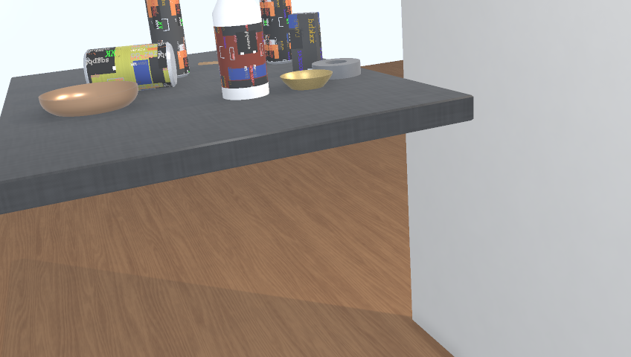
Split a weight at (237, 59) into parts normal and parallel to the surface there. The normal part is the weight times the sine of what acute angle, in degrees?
About 0 degrees.

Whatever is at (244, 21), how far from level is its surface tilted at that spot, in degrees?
About 90 degrees.

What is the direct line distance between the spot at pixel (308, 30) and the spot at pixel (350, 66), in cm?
About 9.7 cm.

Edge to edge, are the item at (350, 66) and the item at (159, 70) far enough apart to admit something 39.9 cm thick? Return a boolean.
False

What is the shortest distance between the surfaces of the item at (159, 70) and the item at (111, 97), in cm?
About 0.8 cm.

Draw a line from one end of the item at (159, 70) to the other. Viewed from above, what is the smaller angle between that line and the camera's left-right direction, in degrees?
About 6 degrees.

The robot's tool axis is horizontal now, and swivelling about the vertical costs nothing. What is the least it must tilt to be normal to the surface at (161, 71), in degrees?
About 8 degrees.

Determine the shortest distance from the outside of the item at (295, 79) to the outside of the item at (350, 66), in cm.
About 1.5 cm.

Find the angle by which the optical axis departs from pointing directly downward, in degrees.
About 71 degrees.

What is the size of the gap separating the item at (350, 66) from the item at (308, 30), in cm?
About 0.4 cm.

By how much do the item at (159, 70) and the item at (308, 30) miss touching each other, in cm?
About 17.6 cm.

